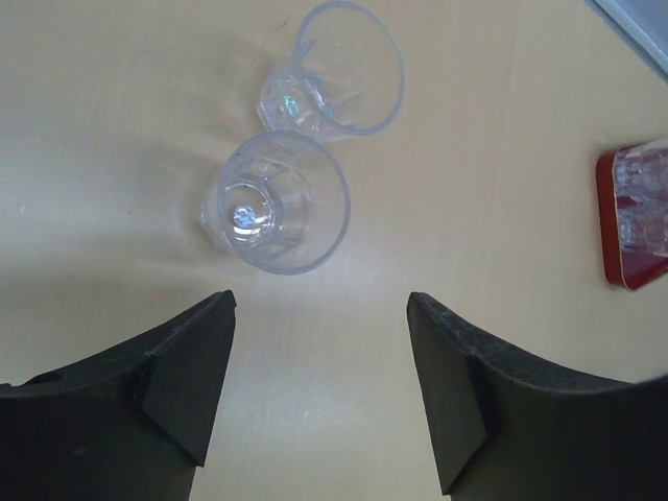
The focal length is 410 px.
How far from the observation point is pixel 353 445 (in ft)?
0.937

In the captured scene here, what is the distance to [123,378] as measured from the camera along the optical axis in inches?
2.99

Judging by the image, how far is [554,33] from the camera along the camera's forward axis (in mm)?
409

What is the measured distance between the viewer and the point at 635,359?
19.91 inches

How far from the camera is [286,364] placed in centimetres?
25.8

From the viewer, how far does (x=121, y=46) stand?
0.681 feet

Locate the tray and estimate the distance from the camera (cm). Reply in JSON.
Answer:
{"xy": [609, 224], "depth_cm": 45.0}

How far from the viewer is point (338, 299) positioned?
27.8 cm

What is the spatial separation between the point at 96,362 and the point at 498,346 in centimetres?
8.8

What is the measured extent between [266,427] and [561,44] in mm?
454

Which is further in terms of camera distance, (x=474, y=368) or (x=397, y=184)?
(x=397, y=184)

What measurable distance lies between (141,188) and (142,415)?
0.529 ft

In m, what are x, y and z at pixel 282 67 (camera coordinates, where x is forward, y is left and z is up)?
(0.254, 0.034, 0.118)

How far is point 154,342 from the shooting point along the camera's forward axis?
0.097m

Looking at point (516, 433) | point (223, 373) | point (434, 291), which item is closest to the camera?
point (516, 433)

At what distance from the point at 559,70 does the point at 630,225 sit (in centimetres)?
19.0

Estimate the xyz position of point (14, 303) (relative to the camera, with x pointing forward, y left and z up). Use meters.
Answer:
(0.187, 0.149, -0.022)

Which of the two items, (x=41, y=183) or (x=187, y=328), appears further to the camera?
(x=41, y=183)
